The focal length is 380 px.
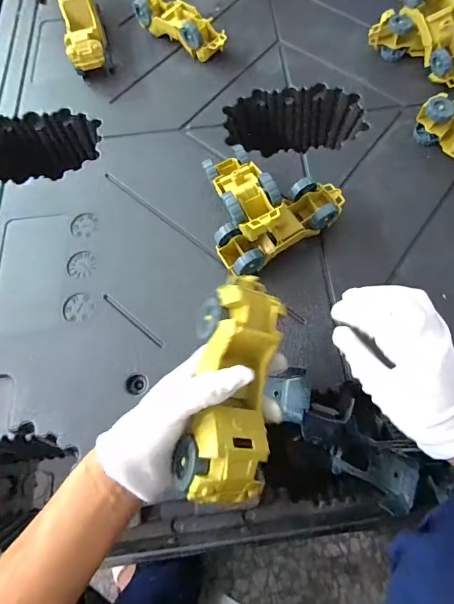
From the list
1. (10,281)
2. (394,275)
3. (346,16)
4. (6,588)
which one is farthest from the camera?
(346,16)

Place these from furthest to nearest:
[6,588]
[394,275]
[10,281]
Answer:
[10,281], [394,275], [6,588]

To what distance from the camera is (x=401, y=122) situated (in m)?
0.535

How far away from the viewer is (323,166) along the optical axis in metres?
0.531

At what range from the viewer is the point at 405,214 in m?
0.498

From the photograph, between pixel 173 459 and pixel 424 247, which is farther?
pixel 424 247

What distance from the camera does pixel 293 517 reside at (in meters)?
0.447

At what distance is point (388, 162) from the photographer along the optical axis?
1.708 ft

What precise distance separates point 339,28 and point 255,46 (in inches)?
6.48

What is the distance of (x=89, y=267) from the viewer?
1.738 feet

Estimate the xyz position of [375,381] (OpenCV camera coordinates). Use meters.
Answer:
(0.124, 0.063, 0.314)

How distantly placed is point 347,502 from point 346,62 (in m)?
0.656

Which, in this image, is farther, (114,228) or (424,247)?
(114,228)

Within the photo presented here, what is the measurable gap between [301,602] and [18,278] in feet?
1.785

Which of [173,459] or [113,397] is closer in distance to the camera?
[173,459]

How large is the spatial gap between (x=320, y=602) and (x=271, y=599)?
60 millimetres

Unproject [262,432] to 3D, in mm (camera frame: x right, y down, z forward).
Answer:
(30, 100, 315)

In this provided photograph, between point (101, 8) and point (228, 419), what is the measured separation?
0.768 m

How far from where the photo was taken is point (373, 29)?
0.548 metres

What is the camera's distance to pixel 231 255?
1.560ft

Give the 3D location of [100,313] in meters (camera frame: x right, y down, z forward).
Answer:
(-0.157, 0.010, 0.512)

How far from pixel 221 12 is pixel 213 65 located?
128mm

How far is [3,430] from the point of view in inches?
19.58
